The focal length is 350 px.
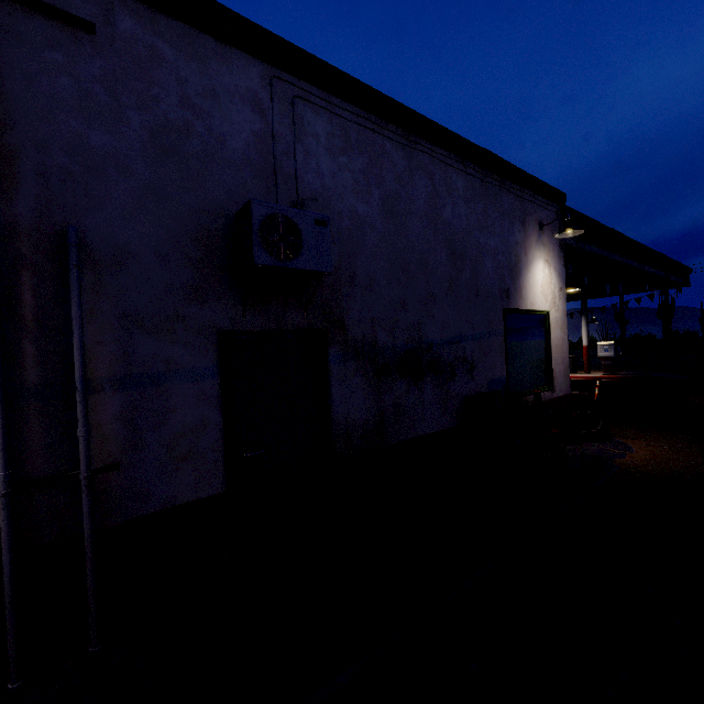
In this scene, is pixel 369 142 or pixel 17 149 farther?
pixel 369 142

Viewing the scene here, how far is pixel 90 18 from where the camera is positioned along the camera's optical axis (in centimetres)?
258

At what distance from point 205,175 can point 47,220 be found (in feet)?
3.97

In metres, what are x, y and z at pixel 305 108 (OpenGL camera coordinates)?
(-0.49, 2.56, -3.69)

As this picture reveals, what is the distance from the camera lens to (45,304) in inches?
94.0

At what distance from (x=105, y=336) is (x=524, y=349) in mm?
6349

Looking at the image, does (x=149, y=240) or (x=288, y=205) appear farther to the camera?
(x=288, y=205)

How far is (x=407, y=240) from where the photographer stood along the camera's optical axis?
4.59 metres

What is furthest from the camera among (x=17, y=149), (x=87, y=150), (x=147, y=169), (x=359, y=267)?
(x=359, y=267)

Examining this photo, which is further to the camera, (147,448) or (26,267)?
(147,448)

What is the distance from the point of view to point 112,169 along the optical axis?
2643 mm

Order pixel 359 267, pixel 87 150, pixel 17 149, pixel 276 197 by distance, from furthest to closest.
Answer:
pixel 359 267
pixel 276 197
pixel 87 150
pixel 17 149

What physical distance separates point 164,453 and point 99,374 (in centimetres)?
77

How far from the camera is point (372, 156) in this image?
13.9 ft

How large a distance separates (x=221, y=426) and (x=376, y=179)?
3.33m

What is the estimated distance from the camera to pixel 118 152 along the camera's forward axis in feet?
8.75

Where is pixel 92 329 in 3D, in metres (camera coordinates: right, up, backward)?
(-1.87, 0.16, -2.54)

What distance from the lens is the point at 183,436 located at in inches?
114

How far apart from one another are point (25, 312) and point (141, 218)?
1.03 metres

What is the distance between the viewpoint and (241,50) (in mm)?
3268

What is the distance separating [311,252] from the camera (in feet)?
10.5

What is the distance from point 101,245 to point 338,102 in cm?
297

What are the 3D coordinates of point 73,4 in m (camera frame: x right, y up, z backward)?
(-2.00, 2.49, -2.52)
